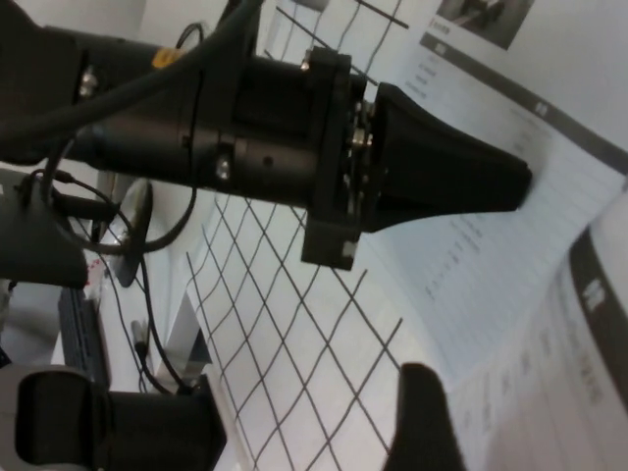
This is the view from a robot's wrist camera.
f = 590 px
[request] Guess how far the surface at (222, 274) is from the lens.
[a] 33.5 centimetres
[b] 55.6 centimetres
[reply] [b] 55.6 centimetres
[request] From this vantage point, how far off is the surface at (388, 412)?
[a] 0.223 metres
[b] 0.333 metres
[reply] [b] 0.333 metres
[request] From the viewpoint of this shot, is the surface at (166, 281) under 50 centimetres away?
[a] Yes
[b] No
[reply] [b] No
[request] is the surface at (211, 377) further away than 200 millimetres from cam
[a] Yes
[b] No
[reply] [a] Yes
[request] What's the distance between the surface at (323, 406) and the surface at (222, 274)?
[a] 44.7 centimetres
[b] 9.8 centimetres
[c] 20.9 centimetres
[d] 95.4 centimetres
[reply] [c] 20.9 centimetres
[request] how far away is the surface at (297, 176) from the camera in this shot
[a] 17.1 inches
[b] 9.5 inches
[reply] [b] 9.5 inches
